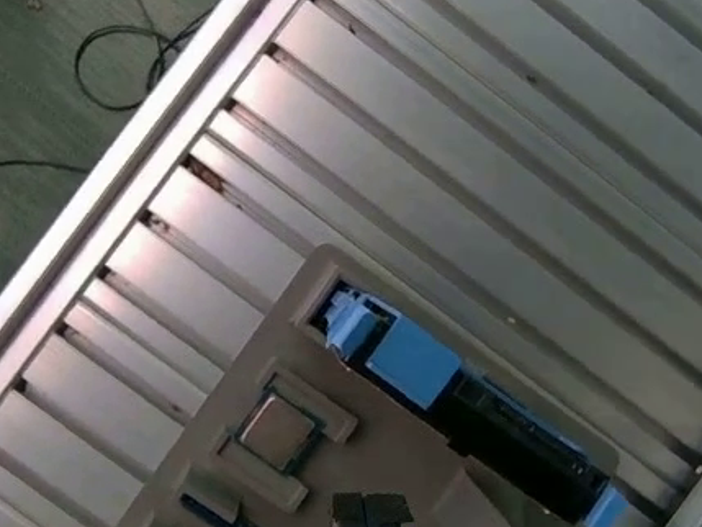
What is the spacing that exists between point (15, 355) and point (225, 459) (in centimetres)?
13.4

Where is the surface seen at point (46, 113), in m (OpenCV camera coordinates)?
(-0.558, -0.274, 1.166)

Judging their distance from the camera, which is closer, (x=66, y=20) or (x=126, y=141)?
(x=126, y=141)

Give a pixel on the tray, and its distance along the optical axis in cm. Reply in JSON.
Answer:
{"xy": [303, 315], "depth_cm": 33.2}

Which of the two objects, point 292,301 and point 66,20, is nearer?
point 292,301

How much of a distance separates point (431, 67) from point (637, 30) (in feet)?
0.411

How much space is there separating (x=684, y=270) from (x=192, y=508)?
0.313 metres

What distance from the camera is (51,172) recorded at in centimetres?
116.7

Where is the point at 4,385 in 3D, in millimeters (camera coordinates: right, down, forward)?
(-198, 70, 359)

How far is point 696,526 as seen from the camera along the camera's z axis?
0.377 meters

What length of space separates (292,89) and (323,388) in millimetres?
172

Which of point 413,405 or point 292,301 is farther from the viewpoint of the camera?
point 292,301

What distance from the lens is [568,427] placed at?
1.245 feet

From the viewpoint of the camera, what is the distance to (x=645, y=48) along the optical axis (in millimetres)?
391

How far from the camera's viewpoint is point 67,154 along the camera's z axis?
3.838 feet

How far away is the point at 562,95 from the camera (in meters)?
0.388

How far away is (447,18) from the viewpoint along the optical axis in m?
0.383

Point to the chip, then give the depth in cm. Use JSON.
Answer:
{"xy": [277, 429], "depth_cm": 35.2}

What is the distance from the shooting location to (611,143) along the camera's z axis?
0.390 m
